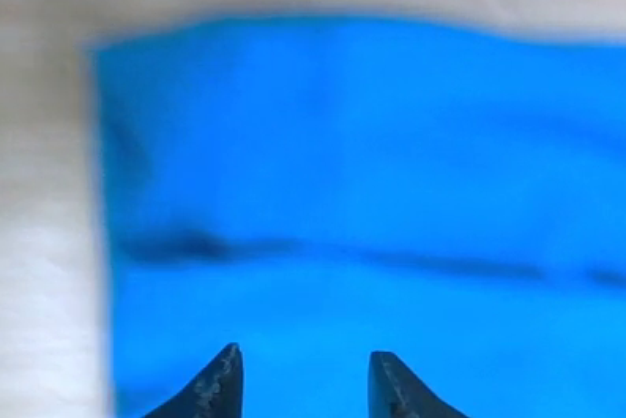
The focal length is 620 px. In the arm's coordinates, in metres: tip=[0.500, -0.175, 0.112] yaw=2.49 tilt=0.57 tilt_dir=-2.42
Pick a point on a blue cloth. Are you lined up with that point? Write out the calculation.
Blue cloth: pixel (579, 231)
Spot straight below the gripper: (280, 254)
Gap right in the picture ~ 0.121 m
Gap up in the picture ~ 0.007 m
Picture right, in the arm's axes = (cos(yaw), sin(yaw)) = (cos(2.49), sin(2.49)) = (-0.795, 0.606)
Picture up, in the arm's axes = (-sin(yaw), cos(yaw)) = (-0.606, -0.795)
Move = gap right * picture right + gap up * picture up = 0.121 * (-0.795, 0.606) + 0.007 * (-0.606, -0.795) = (-0.100, 0.068) m
New position = tip + move = (0.500, -0.175) + (-0.100, 0.068) = (0.400, -0.107) m
Length of the move = sqrt((-0.100)**2 + 0.068**2) = 0.121 m
Lined up (within 0.02 m)? 0.121 >= 0.02, so no
